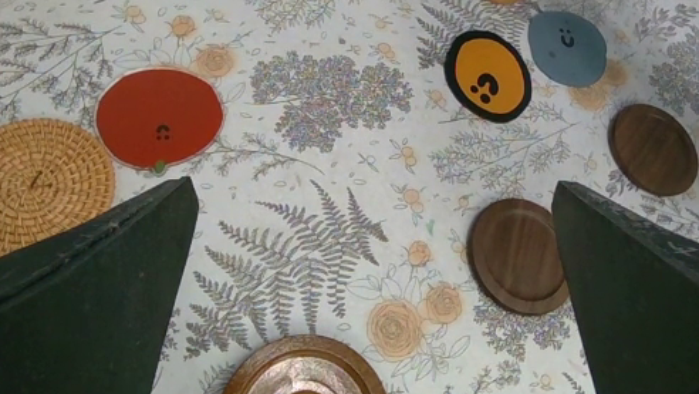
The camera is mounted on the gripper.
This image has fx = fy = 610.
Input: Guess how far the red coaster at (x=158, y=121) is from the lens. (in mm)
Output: Approx. 436 mm
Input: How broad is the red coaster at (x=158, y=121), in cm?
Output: Approx. 8.5 cm
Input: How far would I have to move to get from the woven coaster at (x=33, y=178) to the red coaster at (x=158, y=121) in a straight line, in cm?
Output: Approx. 8.7 cm
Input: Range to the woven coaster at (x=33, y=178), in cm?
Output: Approx. 39.2 cm
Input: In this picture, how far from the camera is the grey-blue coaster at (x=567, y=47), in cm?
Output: Approx. 58.4 cm
